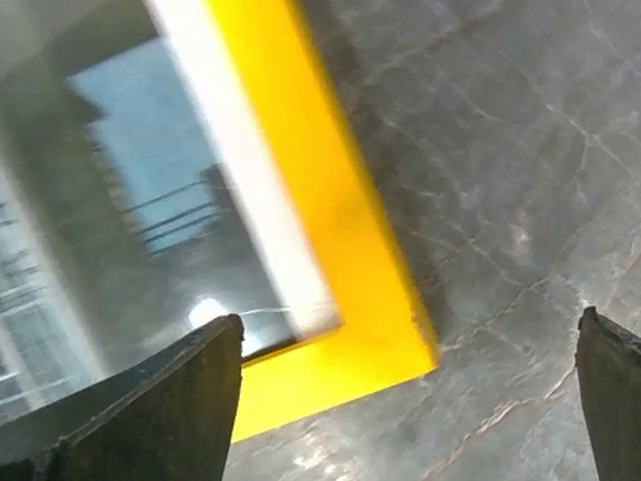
**Estimate the camera's range to the point at [432, 160]. Measure in inches. Digits only.**
7.5

**The point at [139, 92] — depth, in inches? Digits only.**
8.1

**What's the straight distance from the point at [153, 237] over to the point at [6, 237], in inches? Digits only.**
1.9

